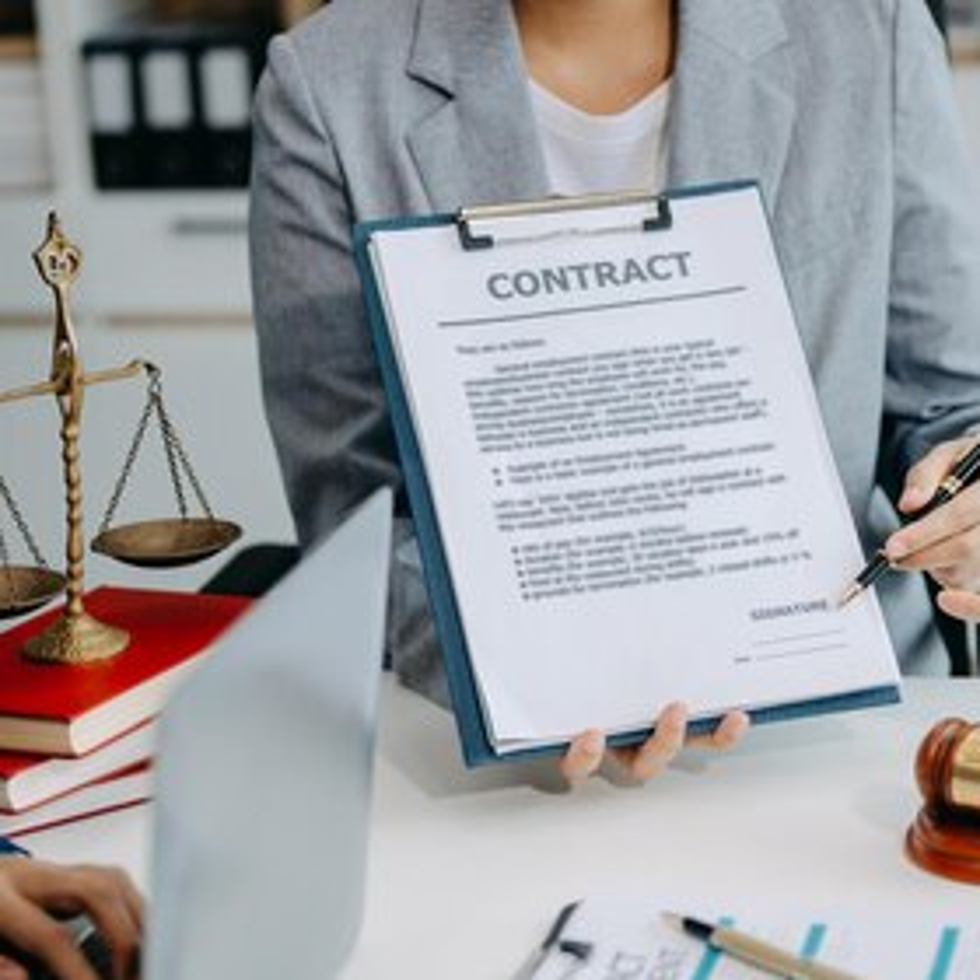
please estimate depth for the red book near (57, 691)
No need to be exact.
Answer:
Close to 6 feet.
How far is the laptop near (201, 939) from me, looking through this camera? No need to be exact.
Answer:
Somewhere near 5 feet.
1 foot wide hole, the paper on clipboard near (617, 467) pass or not
Return a boolean.
Answer:
True
What's the camera's distance to the paper on clipboard near (617, 467)? No need to be exact.
Answer:
Maybe 6 feet.
Estimate how far the laptop near (201, 939) lies from the paper on clipboard near (617, 467) in the physical scene. No need to be exact.
Answer:
2 feet or so.
